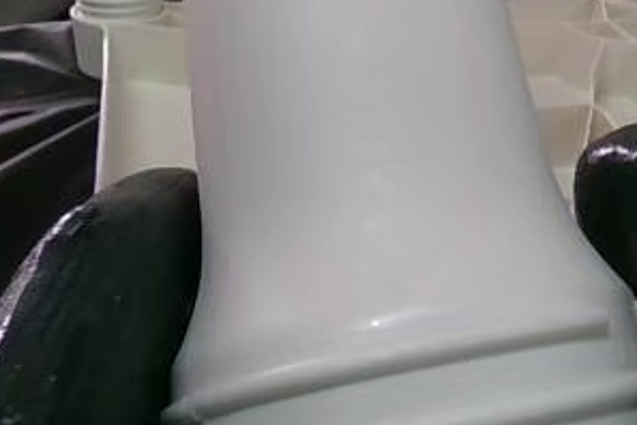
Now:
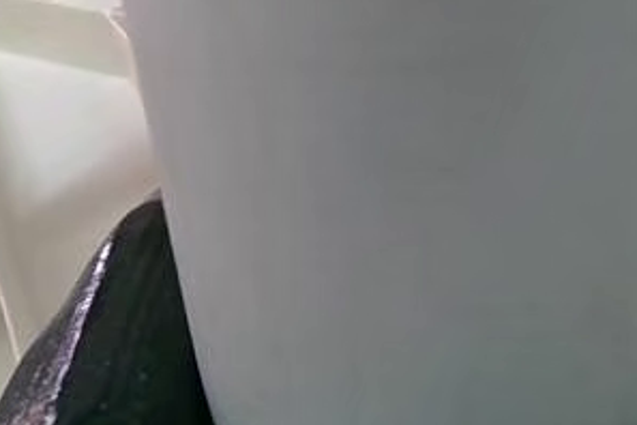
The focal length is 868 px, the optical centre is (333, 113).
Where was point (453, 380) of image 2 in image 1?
out of view
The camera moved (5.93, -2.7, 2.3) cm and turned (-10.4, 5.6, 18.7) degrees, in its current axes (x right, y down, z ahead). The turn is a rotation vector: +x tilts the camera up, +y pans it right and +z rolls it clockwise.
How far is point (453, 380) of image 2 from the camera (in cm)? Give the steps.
Match in image 1: out of view, so can't triangulate
Depth by eye ~ 5.5 cm
